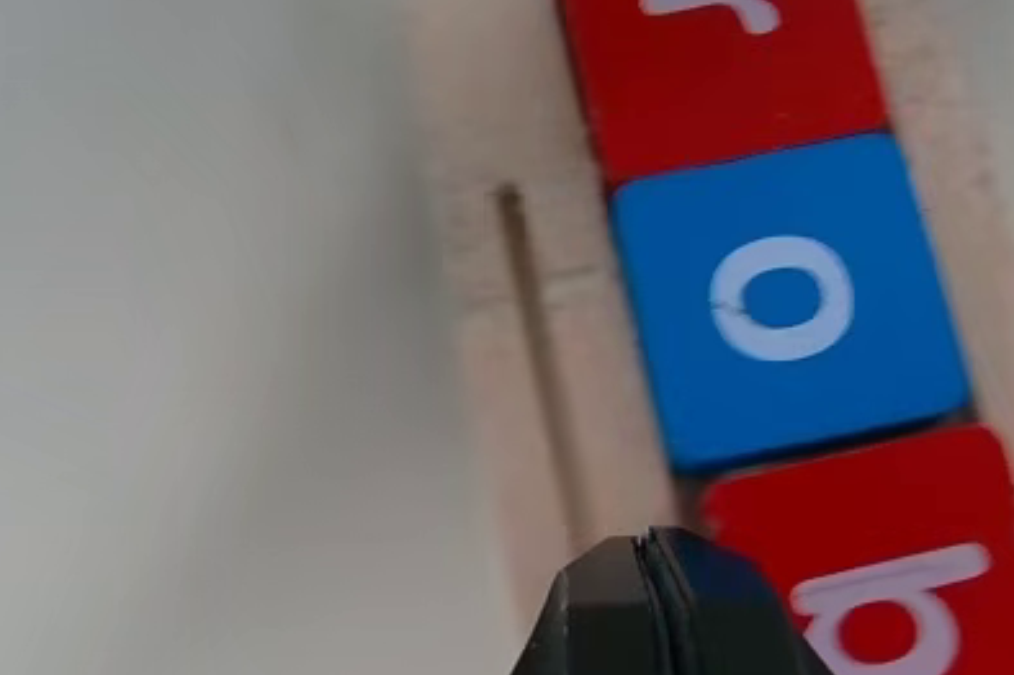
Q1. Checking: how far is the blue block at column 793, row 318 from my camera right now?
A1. 110 millimeters

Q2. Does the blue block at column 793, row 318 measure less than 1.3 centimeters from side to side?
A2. No

